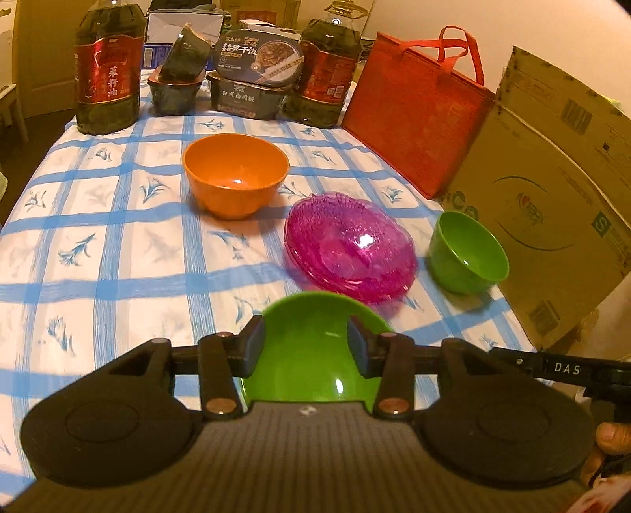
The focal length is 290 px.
which is deeper pixel x=424, y=391 or pixel x=193, y=168 That would be pixel x=193, y=168.
Is a blue-checked table visible? Yes
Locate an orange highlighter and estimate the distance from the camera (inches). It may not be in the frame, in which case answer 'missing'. missing
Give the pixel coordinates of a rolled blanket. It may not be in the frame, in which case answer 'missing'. missing
Estimate the distance from the camera to pixel x=96, y=90. In inches, please. I'd estimate 15.9 in.
If I'm looking through this camera, how far away is the red bag in inches? It may not be in the frame, in which case answer 'missing'. Roughly 21.7 in.
What depth does the camera see the orange bowl at in inches? It may not be in the frame, in which case answer 'missing'. 17.6 in, roughly.
Please tell me the depth of the large cardboard box at pixel x=552, y=190 as seen from the camera. In inches, please. It may not be in the frame, in which case answer 'missing'. I'd estimate 13.8 in.
